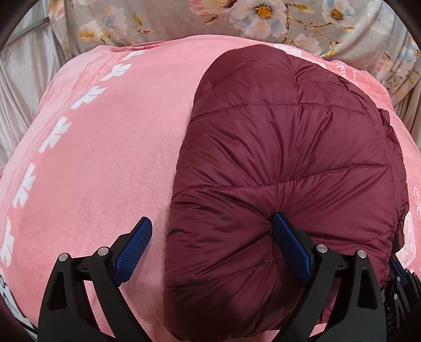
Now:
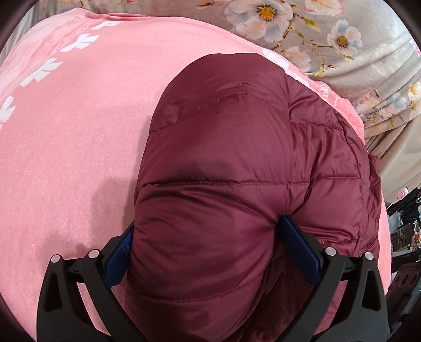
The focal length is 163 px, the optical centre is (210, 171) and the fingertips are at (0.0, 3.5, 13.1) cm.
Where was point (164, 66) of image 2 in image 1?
[193, 76]
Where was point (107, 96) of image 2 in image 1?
[153, 107]
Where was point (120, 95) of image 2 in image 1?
[163, 105]
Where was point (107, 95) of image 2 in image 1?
[152, 107]
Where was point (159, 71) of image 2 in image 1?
[191, 81]
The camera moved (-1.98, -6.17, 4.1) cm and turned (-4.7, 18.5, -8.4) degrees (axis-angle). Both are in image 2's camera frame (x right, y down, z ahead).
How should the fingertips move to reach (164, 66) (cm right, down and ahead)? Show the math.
In image 1: (193, 76)
Lens distortion: too large to triangulate
Estimated depth ≈ 23.9 cm
Right of the camera ≈ -8.3 cm
Down from the camera ≈ -18.9 cm
From the fingertips = (right, down, depth) - fingertips = (-8.3, -18.9, 23.9) - (0.0, 3.5, 13.1) = (-8.3, -22.4, 10.8) cm
Between the fingers? no
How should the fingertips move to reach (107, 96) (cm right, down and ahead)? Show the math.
In image 1: (153, 107)
Lens distortion: too large to triangulate
Estimated depth ≈ 16.8 cm
Right of the camera ≈ -13.7 cm
Down from the camera ≈ -9.9 cm
From the fingertips = (right, down, depth) - fingertips = (-13.7, -9.9, 16.8) - (0.0, 3.5, 13.1) = (-13.7, -13.4, 3.7) cm
Between the fingers? no
